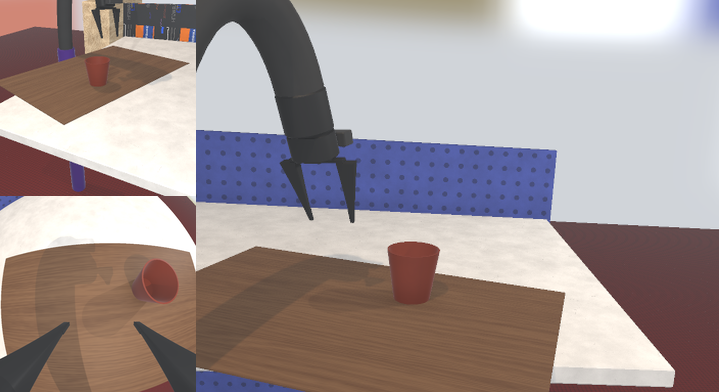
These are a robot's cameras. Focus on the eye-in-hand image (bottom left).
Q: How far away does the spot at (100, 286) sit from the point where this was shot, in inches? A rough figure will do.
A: Approximately 10 in
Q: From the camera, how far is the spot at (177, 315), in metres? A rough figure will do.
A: Approximately 0.26 m
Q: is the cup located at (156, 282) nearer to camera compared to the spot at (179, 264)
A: Yes
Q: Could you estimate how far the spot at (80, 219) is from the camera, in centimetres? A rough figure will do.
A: Approximately 29 cm
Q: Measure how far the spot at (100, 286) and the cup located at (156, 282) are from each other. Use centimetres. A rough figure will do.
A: Approximately 14 cm
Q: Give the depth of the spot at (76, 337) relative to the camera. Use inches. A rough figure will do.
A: Approximately 9 in
